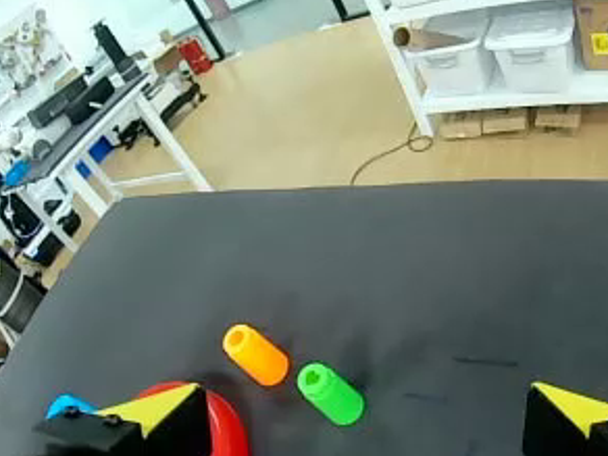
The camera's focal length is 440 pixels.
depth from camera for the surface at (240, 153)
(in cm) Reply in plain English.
250.4 cm.

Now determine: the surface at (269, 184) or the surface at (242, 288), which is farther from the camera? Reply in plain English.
The surface at (269, 184), by depth.

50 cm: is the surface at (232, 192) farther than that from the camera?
Yes.

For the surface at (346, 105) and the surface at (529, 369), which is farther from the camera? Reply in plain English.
That's the surface at (346, 105).

